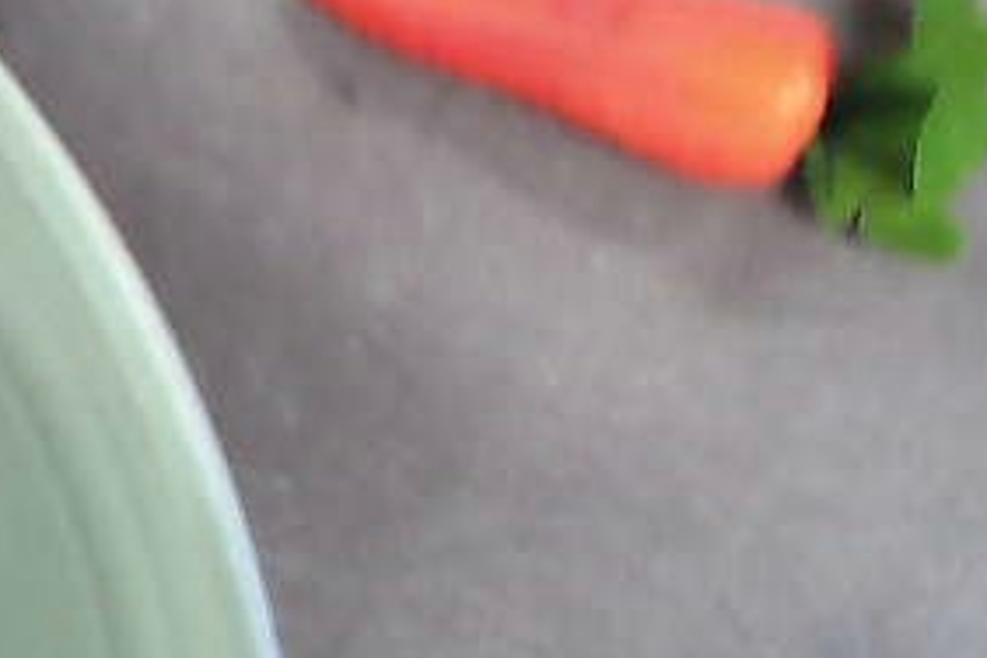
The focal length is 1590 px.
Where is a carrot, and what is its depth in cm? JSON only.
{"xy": [701, 78], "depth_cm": 36.4}
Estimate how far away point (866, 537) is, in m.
0.367
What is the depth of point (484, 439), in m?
0.390
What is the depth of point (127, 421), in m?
0.124
